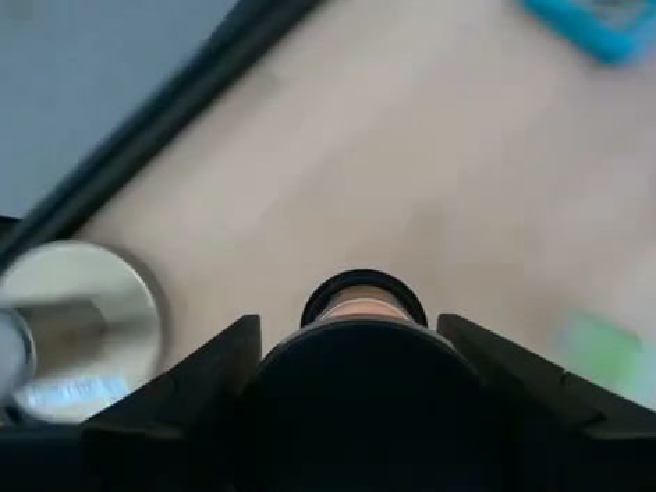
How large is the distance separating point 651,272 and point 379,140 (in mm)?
144

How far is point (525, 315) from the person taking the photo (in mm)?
225

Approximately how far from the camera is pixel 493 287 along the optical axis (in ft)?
0.746

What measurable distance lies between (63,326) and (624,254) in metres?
0.264

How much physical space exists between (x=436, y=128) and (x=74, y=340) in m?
0.204

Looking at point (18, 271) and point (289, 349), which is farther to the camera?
point (18, 271)

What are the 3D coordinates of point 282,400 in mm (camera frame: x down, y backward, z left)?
(25, -71, 7)

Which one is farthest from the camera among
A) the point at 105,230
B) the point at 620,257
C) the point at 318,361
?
the point at 105,230

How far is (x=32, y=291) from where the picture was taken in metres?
0.227

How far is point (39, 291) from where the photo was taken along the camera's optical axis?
227 millimetres

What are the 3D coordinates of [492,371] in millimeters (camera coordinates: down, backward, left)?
(22, -80, -29)

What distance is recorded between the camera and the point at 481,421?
0.232ft

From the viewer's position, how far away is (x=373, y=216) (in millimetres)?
235

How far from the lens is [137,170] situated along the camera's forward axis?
246mm

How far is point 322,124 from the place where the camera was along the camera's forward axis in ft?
0.784

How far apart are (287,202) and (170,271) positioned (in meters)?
0.075

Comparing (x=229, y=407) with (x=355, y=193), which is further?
(x=355, y=193)

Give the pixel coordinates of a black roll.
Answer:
(364,297)
